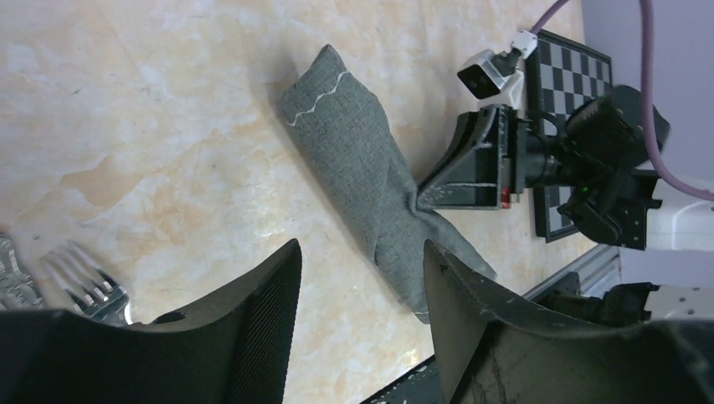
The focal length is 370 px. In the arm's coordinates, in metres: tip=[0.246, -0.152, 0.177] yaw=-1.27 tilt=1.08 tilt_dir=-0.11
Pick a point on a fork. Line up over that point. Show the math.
Fork: pixel (98, 294)
Going straight down, the gripper lands at: (235, 239)
Gap right in the picture ≈ -0.086 m
Gap up in the picture ≈ -0.033 m
Picture right, in the arm's axes = (cos(yaw), sin(yaw)) = (cos(-1.27), sin(-1.27)) = (0.296, -0.955)
Picture up, in the arm's axes = (-sin(yaw), cos(yaw)) = (0.955, 0.296)
Move = gap right × picture right + gap up × picture up = -0.086 × (0.296, -0.955) + (-0.033) × (0.955, 0.296) = (-0.057, 0.072) m
Goal = tip + move = (0.246, -0.152) + (-0.057, 0.072) = (0.189, -0.080) m
Length of the move = √((-0.057)² + 0.072²) = 0.092 m
Lined up before moving (within 0.02 m)? 0.092 ≥ 0.02, so no
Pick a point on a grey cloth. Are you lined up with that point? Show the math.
Grey cloth: pixel (331, 109)
Going straight down, the gripper lands at: (235, 239)
Gap right in the picture ≈ 0.059 m
Gap up in the picture ≈ 0.103 m
Picture right, in the arm's axes = (cos(yaw), sin(yaw)) = (cos(-1.27), sin(-1.27)) = (0.296, -0.955)
Picture up, in the arm's axes = (-sin(yaw), cos(yaw)) = (0.955, 0.296)
Move = gap right × picture right + gap up × picture up = 0.059 × (0.296, -0.955) + 0.103 × (0.955, 0.296) = (0.116, -0.026) m
Goal = tip + move = (0.246, -0.152) + (0.116, -0.026) = (0.362, -0.178) m
Length of the move = √(0.116² + (-0.026)²) = 0.119 m
Lined up (within 0.02 m)? 0.119 ≥ 0.02, so no
